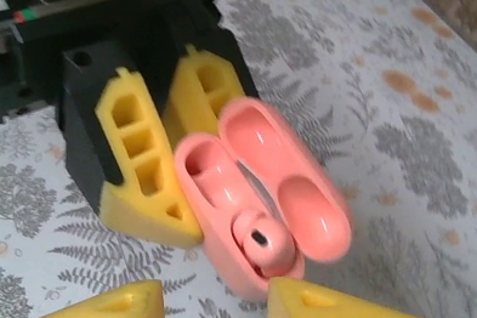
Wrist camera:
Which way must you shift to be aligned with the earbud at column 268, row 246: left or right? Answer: The answer is right.
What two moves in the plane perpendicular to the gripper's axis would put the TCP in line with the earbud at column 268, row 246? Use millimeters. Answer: Move 17 mm to the right and 24 mm down.
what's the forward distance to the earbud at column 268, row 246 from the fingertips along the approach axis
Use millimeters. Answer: About 45 mm.
